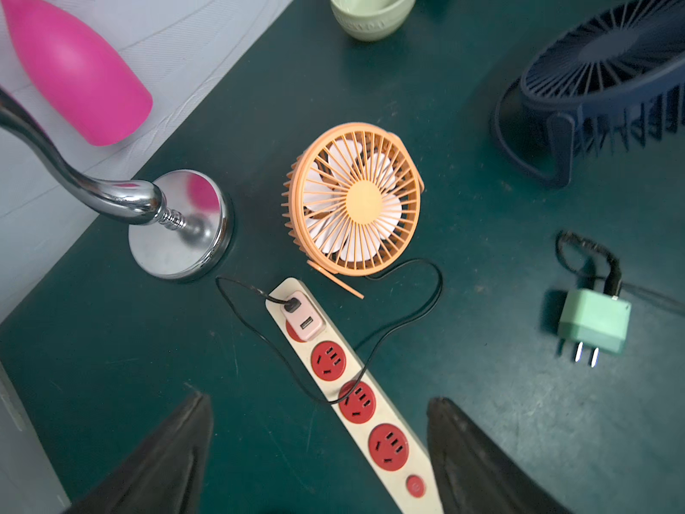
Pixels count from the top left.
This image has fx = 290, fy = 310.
**Question:** Checking: how far is the navy-blue round plastic fan seen at [624, 71] from the point at [327, 296]? Give it in meters.
**Answer:** 0.312

**Question:** the depth at the navy-blue round plastic fan seen at [624, 71]? Give it in meters.
**Answer:** 0.238

**Question:** The point at [305, 131] vs the small pink USB adapter seen at [300, 317]: is the first one nearer the camera? True or false?
**Answer:** false

**Question:** For this photo, is the point at [327, 296] or the point at [367, 127] closer to the camera?
**Answer:** point at [367, 127]

